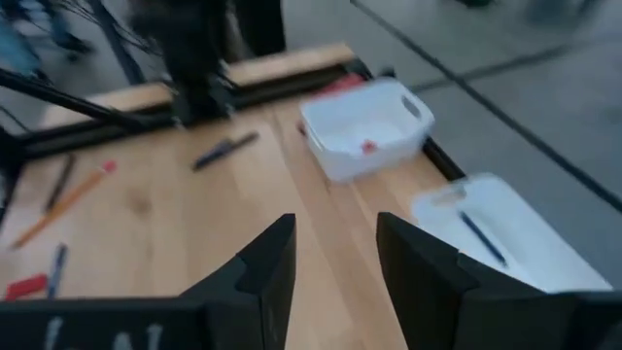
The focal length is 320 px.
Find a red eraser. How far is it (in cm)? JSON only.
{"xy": [29, 286], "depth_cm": 43.2}
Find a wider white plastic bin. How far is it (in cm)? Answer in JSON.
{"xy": [376, 113], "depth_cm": 63.3}
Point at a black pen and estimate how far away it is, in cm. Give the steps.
Position in the image: (227, 145)
Endpoints: (193, 164), (254, 131)
Apparent span = sqrt((254 - 193)**2 + (164 - 131)**2) = 69 px
Physical span ~ 13.3 cm
Distance = focal length * physical span / apparent span = 320 * 13.3 / 69 = 61.7 cm
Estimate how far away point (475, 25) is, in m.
2.79
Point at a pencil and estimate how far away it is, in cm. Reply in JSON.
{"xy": [95, 176], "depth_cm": 57.3}
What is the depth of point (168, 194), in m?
0.54
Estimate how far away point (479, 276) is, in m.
0.07
